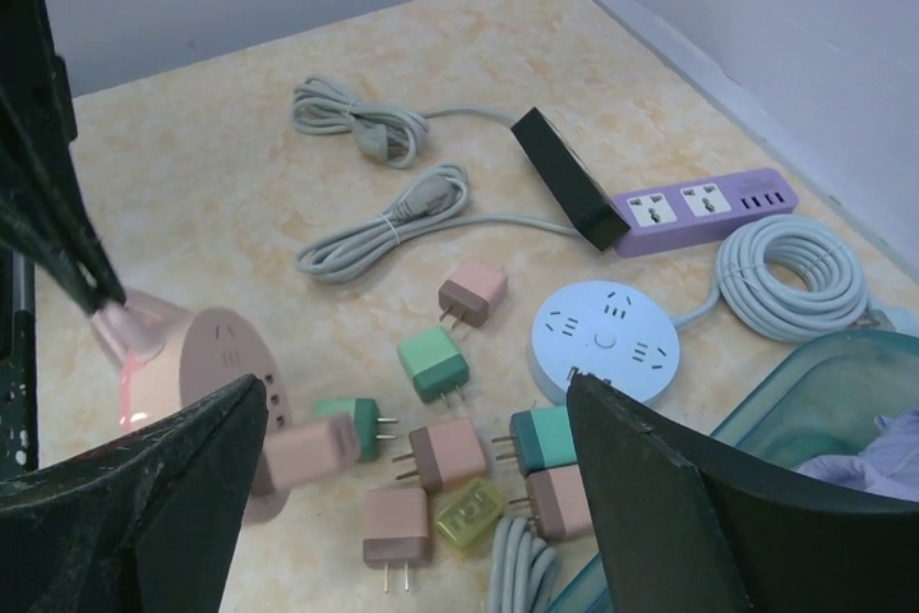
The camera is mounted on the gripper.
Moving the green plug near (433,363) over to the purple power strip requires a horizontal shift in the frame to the right.
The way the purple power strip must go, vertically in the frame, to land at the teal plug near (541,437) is down.
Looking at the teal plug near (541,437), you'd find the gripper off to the left in this shot.
